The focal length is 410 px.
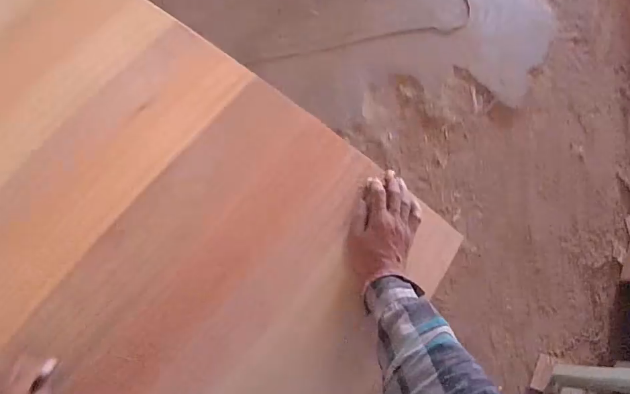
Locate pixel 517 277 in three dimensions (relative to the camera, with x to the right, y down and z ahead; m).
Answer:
(0.873, 0.353, 1.590)

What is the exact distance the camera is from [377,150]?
1584 millimetres

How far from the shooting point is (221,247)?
0.563m

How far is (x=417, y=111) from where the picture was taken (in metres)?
1.656

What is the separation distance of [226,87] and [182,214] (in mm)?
217

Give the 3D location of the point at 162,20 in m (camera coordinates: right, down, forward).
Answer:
(-0.260, -0.309, 0.636)

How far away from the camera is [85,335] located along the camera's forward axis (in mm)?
470

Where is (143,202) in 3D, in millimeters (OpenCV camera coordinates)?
(-243, 11, 554)

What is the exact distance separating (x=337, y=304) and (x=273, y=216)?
0.158 meters

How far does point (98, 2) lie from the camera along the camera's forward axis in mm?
618

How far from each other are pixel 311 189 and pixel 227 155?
0.443ft

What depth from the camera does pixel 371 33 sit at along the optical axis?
1.754m

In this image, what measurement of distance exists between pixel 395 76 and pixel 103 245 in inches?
57.43

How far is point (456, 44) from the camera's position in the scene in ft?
5.934

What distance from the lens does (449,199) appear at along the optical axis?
1577mm

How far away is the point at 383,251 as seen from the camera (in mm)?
573
